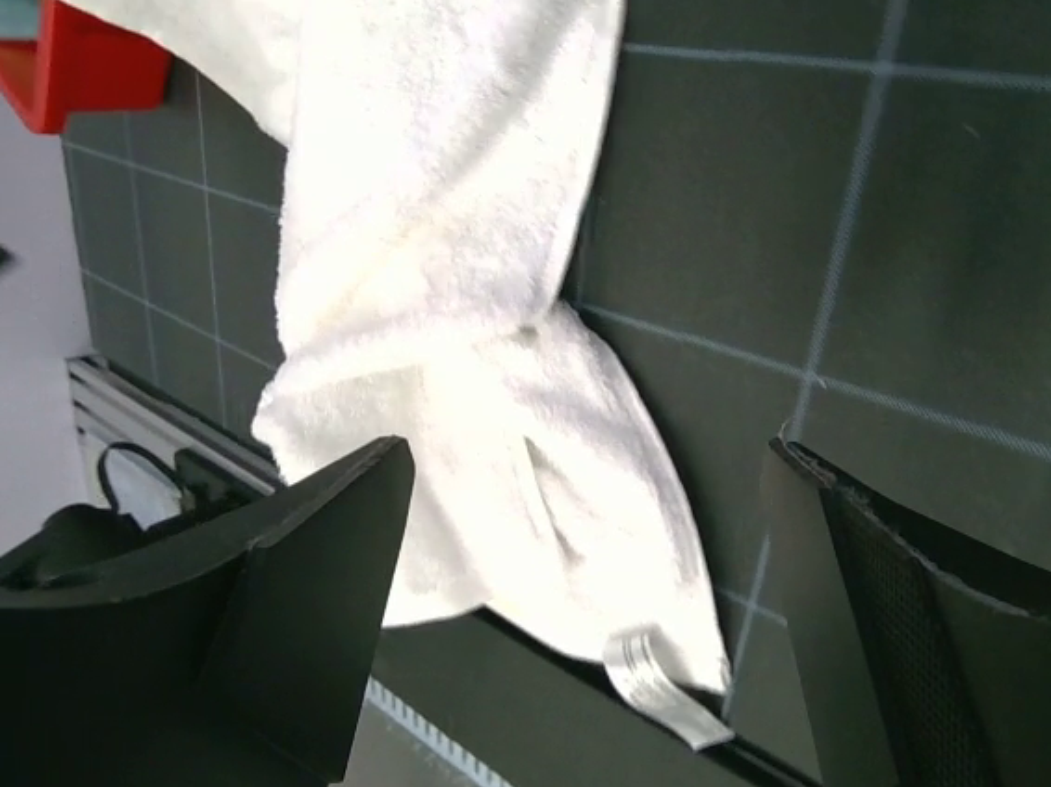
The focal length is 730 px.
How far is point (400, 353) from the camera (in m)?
0.314
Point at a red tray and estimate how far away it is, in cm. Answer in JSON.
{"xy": [84, 64], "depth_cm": 42.2}
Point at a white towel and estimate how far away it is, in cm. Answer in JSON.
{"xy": [431, 65], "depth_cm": 29.4}
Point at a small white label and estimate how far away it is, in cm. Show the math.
Position in the image: (637, 676)
Edges: (614, 636), (702, 746)
Apparent size = sqrt((702 - 614)^2 + (746 - 636)^2) = 141 px
Actual size ≈ 7.0 cm
Depth = focal length * actual size / apparent size = 730 * 7.0 / 141 = 36.2 cm
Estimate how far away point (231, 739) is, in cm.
7.9
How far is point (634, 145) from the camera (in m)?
0.292
